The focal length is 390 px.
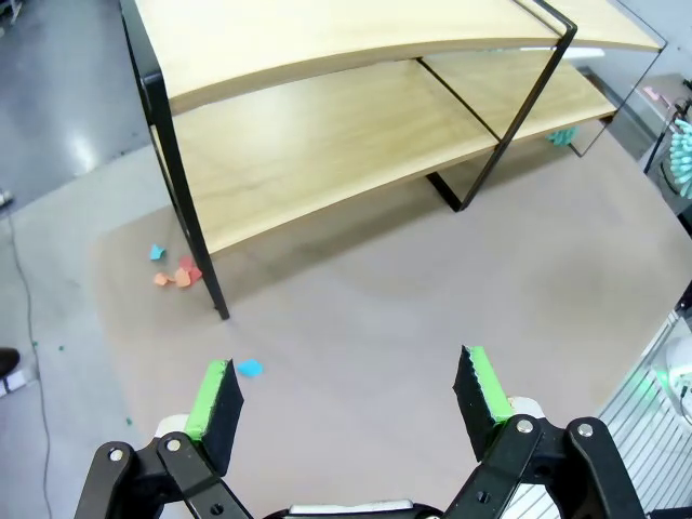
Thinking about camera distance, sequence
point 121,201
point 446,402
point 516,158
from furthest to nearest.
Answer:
point 121,201 > point 516,158 > point 446,402

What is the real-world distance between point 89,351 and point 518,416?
4.846ft

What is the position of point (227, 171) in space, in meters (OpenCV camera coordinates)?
(-0.125, -0.099, 0.394)

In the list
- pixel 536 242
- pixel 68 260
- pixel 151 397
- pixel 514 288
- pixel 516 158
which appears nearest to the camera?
pixel 151 397

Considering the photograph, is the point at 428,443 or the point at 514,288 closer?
the point at 428,443

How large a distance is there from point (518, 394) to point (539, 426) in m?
0.474

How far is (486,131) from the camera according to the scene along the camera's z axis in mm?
492

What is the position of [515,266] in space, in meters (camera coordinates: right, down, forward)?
(0.273, 0.002, 0.596)

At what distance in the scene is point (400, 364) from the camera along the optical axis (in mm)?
497

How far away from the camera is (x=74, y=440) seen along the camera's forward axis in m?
1.018

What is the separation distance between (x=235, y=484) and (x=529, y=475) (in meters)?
0.412

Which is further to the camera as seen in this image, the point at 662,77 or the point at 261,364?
the point at 662,77

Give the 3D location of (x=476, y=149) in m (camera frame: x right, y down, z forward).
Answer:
(0.167, -0.148, 0.471)

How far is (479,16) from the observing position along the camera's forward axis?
0.301 metres

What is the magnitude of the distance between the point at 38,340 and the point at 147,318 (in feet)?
3.809

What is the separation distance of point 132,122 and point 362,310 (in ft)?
5.942

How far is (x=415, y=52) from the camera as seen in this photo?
0.261 meters

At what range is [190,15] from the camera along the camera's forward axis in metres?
0.234

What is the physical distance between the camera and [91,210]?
1.448 meters

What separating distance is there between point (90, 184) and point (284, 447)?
5.418ft

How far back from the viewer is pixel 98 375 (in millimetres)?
1142

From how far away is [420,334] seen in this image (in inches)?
20.49

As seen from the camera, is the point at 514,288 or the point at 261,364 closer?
the point at 261,364
